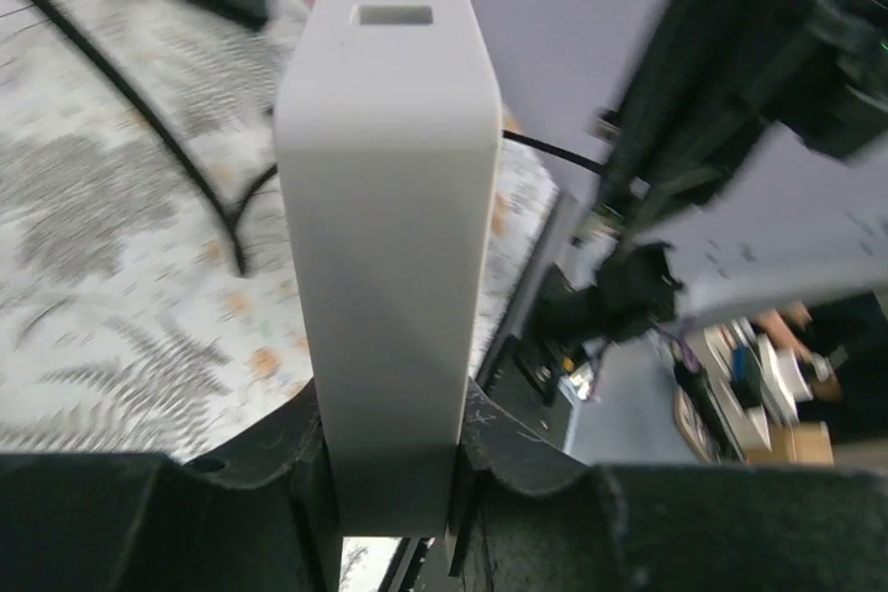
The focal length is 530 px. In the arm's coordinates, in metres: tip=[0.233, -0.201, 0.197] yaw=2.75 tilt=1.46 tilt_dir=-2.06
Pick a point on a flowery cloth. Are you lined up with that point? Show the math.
Flowery cloth: at (77, 333)
Spot straight below the gripper: (146, 480)
Offset right in the image ≈ -0.052 m
Offset up in the image ≈ 0.063 m
Image right, in the arm's axes = (cos(yaw), sin(yaw)) = (cos(2.75), sin(2.75)) = (-0.924, 0.382)
Image up, in the arm's axes = (-sin(yaw), cos(yaw)) = (-0.382, -0.924)
Move = offset right × image right + offset up × image up = -0.052 × (-0.924, 0.382) + 0.063 × (-0.382, -0.924) = (0.024, -0.078) m
Goal = tip + move = (0.233, -0.201) + (0.024, -0.078) = (0.257, -0.279) m
Distance to move = √(0.024² + (-0.078)²) = 0.082 m
Lined up (within 0.02 m)? 0.082 ≥ 0.02, so no
